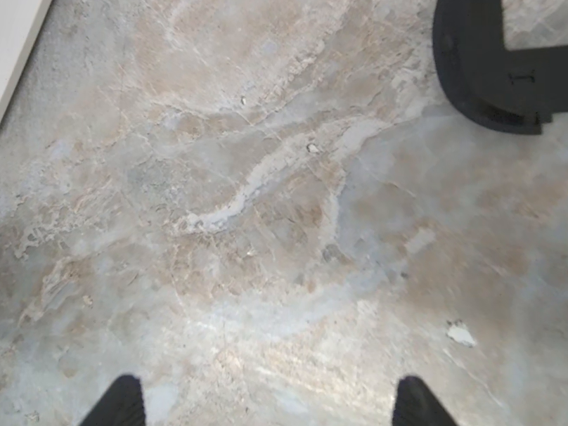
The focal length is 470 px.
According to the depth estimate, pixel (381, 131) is 6.7 inches from the camera.
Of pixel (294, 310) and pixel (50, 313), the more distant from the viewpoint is pixel (50, 313).
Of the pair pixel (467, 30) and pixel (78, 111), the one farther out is pixel (78, 111).
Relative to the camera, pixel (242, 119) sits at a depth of 7.4 inches.
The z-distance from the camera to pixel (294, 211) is 7.2 inches.
